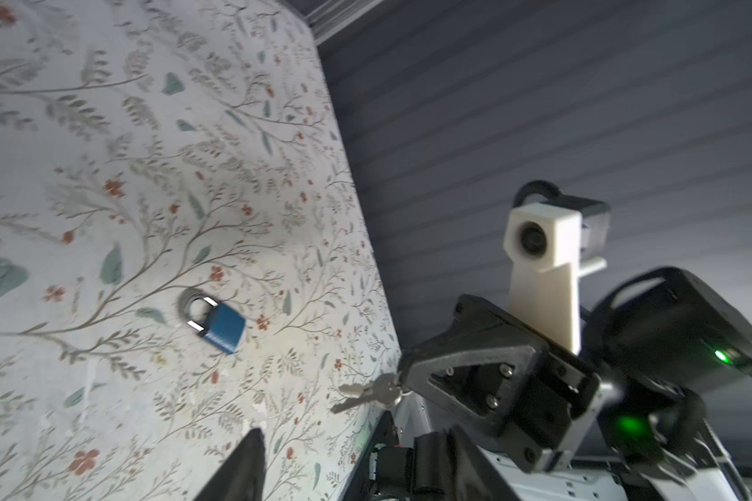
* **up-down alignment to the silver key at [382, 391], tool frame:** 5 centimetres down
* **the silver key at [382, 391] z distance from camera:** 18 centimetres
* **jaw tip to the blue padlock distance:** 22 centimetres
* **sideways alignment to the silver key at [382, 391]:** 2 centimetres right
